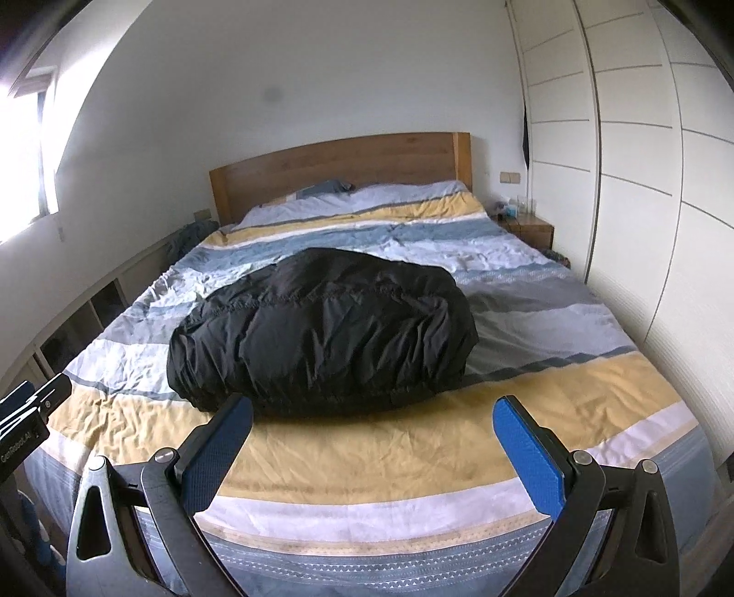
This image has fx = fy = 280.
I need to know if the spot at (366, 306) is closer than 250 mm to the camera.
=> No.
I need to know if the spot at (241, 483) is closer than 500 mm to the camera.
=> Yes.
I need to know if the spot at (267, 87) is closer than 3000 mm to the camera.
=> Yes.
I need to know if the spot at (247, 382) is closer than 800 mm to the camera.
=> Yes.
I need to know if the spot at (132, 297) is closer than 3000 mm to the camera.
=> Yes.
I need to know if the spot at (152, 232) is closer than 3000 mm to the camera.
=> Yes.
